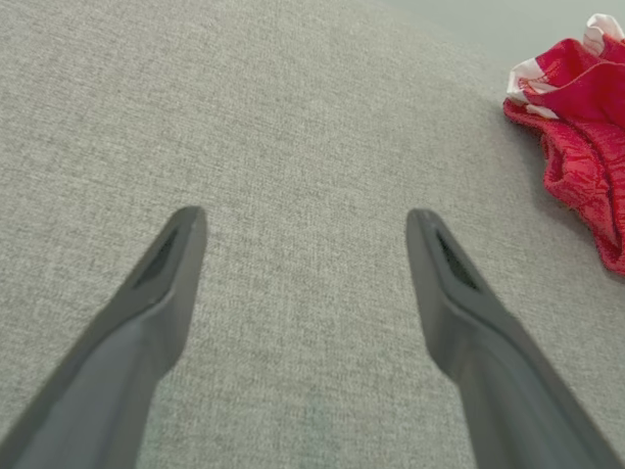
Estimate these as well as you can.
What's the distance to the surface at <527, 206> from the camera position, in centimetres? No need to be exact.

25 centimetres

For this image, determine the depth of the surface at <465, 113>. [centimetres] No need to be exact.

29 centimetres

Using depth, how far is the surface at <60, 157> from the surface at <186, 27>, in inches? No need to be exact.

4 inches

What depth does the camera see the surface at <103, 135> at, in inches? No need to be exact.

7 inches

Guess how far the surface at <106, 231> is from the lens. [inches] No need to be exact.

6 inches

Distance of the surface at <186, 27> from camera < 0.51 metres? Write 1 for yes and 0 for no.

1

